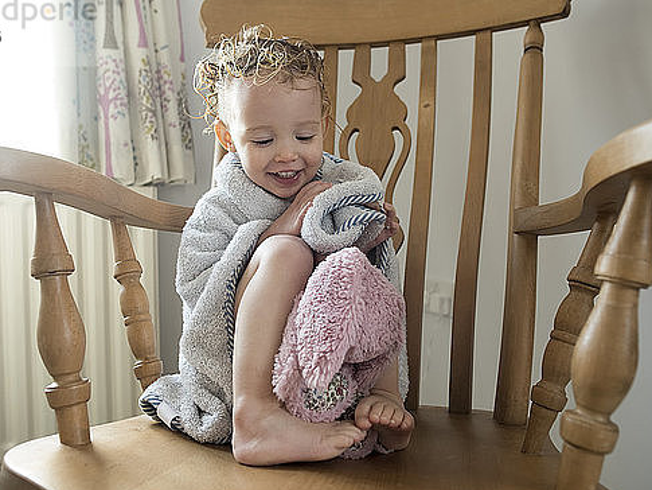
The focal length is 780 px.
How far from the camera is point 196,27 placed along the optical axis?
1788 mm

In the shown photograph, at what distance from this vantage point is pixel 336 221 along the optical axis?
3.00 ft

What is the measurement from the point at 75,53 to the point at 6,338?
61 cm

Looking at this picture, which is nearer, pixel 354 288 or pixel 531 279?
pixel 354 288

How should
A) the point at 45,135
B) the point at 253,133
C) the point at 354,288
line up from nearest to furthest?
the point at 354,288, the point at 253,133, the point at 45,135

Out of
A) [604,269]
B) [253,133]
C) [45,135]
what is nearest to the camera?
[604,269]

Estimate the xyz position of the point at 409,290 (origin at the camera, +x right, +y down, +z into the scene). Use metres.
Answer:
(0.12, 0.06, 1.12)

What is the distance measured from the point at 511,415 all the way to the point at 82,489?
0.53 meters

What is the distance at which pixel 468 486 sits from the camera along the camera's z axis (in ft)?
2.33

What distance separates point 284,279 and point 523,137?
1.42ft

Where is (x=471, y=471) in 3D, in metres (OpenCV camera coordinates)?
(0.14, 0.22, 0.76)

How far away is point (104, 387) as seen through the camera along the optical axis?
1.69m

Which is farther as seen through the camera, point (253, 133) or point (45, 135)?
point (45, 135)

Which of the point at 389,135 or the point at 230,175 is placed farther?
the point at 389,135

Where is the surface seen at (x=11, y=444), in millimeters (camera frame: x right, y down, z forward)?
(-652, 414, 1609)

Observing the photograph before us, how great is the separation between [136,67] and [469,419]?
1.04 m

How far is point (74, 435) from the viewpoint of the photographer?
814 millimetres

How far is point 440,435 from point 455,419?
0.32 feet

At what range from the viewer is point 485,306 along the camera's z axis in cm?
143

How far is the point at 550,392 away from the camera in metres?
0.78

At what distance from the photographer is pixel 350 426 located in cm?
80

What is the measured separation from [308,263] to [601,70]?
1.94 feet

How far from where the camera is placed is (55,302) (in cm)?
81
